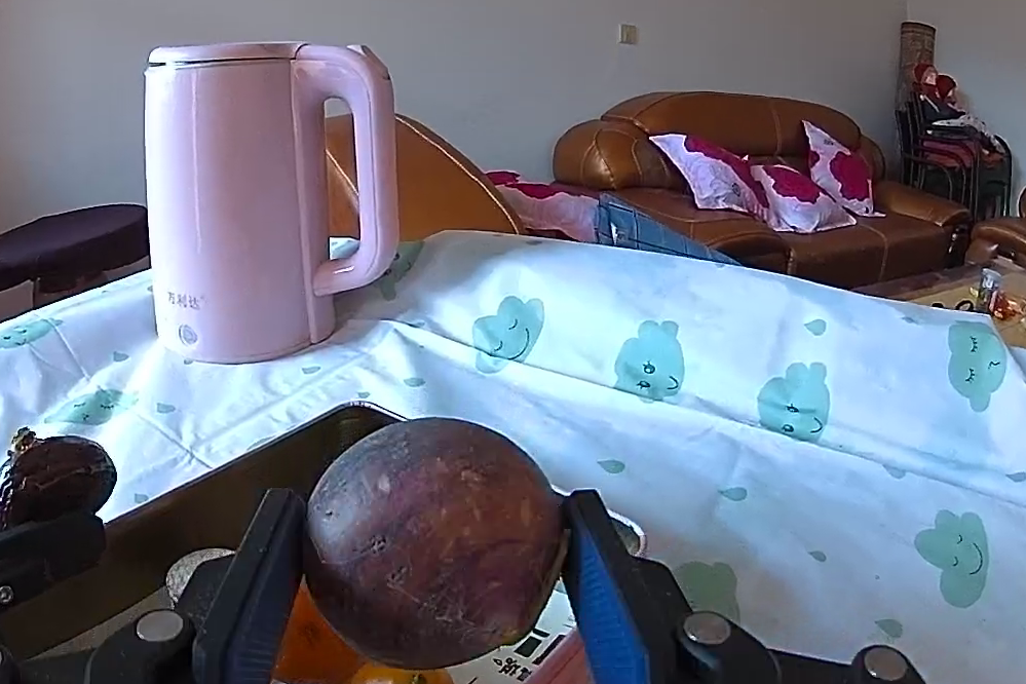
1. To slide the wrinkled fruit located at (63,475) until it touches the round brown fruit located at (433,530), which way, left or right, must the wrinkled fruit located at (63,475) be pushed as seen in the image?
right
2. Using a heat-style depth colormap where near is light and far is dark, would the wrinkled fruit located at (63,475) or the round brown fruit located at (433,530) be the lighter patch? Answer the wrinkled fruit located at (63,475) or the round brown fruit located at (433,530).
the round brown fruit
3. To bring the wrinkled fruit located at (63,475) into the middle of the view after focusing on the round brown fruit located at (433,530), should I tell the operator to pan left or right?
left
